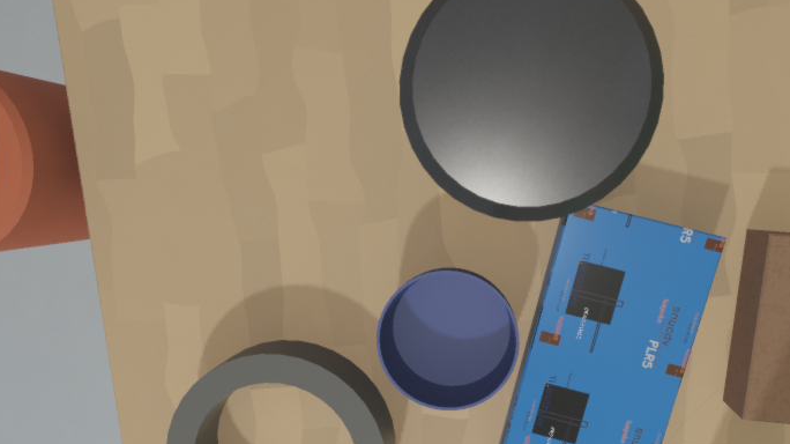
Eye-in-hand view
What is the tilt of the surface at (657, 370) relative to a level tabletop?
0°.

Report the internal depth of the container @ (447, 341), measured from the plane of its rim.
2.2 centimeters.

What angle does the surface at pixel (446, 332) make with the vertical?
90°.

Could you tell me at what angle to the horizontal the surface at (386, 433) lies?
89°.

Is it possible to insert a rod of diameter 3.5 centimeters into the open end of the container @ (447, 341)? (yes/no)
Yes.

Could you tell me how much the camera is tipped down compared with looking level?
80°.

